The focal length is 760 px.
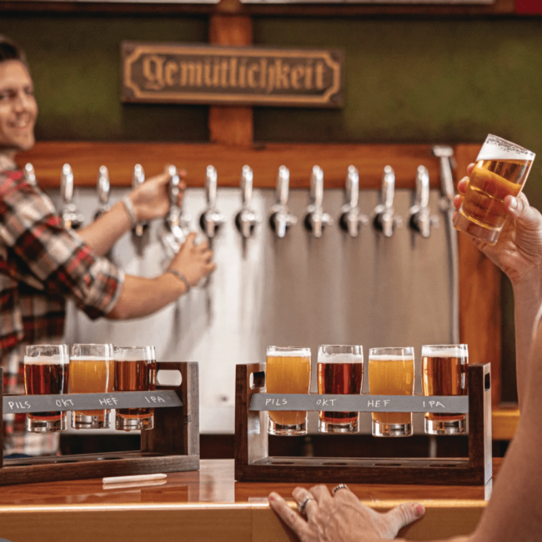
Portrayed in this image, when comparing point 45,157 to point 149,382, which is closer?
point 149,382

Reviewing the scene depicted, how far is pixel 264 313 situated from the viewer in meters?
2.90

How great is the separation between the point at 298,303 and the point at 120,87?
3.76ft

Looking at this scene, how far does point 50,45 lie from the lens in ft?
10.1

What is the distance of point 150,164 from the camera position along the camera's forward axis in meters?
2.95

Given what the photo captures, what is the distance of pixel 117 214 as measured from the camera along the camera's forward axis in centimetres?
276

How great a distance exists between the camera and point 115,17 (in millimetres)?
3092

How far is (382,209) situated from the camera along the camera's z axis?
285 centimetres

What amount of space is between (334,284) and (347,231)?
0.69ft

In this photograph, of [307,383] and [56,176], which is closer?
[307,383]

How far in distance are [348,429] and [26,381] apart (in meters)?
0.66

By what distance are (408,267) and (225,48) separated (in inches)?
44.2

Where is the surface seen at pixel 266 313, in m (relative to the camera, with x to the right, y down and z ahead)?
(-0.02, 0.16, 2.90)

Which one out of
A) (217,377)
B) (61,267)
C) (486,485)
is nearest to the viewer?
(486,485)

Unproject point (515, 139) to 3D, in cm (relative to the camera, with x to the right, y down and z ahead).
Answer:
(101, -54, 312)

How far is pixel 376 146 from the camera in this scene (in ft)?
9.87

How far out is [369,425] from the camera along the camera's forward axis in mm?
2799

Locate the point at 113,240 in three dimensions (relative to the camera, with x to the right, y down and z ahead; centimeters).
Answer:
(-58, -11, 277)

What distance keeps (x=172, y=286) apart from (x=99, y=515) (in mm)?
1449

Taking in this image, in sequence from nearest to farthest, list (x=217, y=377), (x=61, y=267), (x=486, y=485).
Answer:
(x=486, y=485), (x=61, y=267), (x=217, y=377)

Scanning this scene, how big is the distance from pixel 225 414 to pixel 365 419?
1.68 feet

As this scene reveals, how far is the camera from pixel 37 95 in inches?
122
